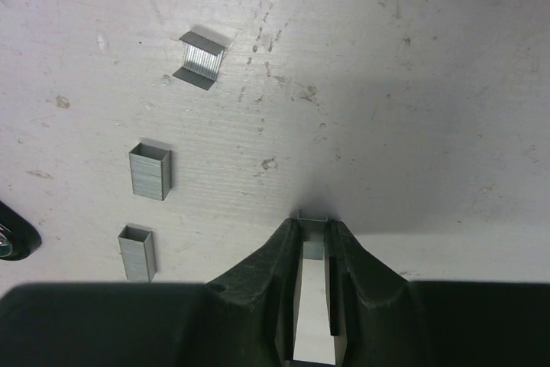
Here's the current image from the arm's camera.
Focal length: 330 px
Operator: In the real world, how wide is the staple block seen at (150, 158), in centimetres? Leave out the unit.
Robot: 1.4
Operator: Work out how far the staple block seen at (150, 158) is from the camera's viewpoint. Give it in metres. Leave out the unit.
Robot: 0.124
